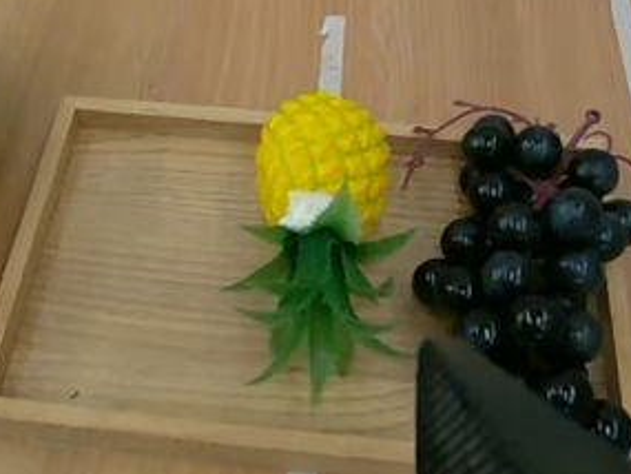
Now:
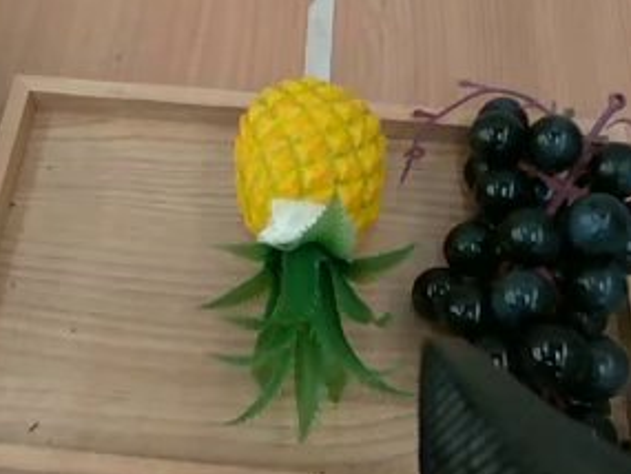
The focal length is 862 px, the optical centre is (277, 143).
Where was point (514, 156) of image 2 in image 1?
[502, 161]
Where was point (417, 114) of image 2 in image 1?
[417, 130]
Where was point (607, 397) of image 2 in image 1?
[584, 361]
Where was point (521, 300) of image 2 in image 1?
[506, 276]
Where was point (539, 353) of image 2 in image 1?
[521, 318]
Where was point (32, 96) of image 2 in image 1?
[77, 113]
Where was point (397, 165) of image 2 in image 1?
[399, 175]
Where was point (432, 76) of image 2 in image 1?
[432, 102]
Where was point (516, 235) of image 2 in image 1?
[503, 224]
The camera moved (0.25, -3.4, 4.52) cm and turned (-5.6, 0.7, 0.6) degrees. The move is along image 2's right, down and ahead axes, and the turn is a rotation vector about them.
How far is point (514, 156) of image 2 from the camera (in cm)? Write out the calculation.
Match in image 1: (502, 161)
Lens distortion: small
Without the rotation = (502, 161) rotated by (5.6, -0.7, -0.6) degrees = (491, 74)
Shift in y = 74 − 156 = -82 px
Pixels from centre = 74 − 143 = -69 px
Depth = (focal length × move down − pixels from centre × move ahead) ÷ shift = (862 × (-3.4) − (-69) × 4.52) ÷ (-82) = (-2930.8 − (-311.88)) ÷ (-82) = -2618.92 ÷ (-82) = 31.9 cm
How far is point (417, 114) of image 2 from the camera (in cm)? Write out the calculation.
Match in image 1: (417, 130)
Lens distortion: small
Without the rotation = (417, 130) rotated by (5.6, -0.7, -0.6) degrees = (406, 44)
Shift in y = 44 − 114 = -70 px
Pixels from centre = 44 − 143 = -99 px
Depth = (focal length × move down − pixels from centre × move ahead) ÷ shift = (862 × (-3.4) − (-99) × 4.52) ÷ (-70) = (-2930.8 − (-447.48)) ÷ (-70) = -2483.32 ÷ (-70) = 35.5 cm
